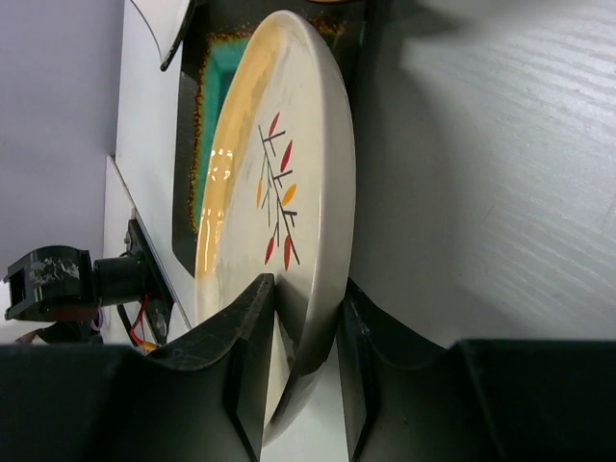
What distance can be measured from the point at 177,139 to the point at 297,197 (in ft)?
0.735

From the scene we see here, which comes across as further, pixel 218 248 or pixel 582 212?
pixel 218 248

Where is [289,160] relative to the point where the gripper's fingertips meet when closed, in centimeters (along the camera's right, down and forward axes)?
(-0.6, -4.7, -0.2)

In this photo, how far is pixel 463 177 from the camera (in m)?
0.148

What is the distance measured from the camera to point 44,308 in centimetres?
41.9

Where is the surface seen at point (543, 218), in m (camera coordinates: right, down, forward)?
(0.080, -0.004, 0.126)

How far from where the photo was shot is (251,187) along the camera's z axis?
19.1 cm

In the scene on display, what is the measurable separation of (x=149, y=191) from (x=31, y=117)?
28.7 cm

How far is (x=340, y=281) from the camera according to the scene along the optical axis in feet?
0.367

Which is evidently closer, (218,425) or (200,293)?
(218,425)

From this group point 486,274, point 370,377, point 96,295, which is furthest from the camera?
point 96,295

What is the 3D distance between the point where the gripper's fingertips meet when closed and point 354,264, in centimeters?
5.7

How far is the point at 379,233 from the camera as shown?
185mm

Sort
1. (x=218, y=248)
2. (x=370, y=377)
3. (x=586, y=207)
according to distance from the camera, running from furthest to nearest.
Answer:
(x=218, y=248), (x=586, y=207), (x=370, y=377)

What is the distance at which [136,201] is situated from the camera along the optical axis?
0.555 meters

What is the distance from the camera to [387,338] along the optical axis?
8.3 cm

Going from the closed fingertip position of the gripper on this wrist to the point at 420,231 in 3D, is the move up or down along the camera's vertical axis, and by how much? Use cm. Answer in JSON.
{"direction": "up", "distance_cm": 2.0}

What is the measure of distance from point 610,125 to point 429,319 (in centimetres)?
9.5

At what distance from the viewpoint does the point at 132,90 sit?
0.536m

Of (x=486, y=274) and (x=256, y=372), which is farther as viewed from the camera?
(x=486, y=274)

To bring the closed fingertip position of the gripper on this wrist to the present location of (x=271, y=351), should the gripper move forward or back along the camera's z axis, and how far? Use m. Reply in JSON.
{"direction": "back", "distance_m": 0.021}

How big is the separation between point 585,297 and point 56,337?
0.747 m

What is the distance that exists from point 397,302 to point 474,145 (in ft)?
0.256

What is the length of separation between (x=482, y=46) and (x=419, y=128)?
0.124ft

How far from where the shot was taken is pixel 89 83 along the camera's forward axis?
615mm

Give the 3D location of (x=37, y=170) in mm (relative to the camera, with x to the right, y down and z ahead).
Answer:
(-464, -102, 649)

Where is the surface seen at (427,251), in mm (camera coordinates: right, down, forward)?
(53, 10, 163)
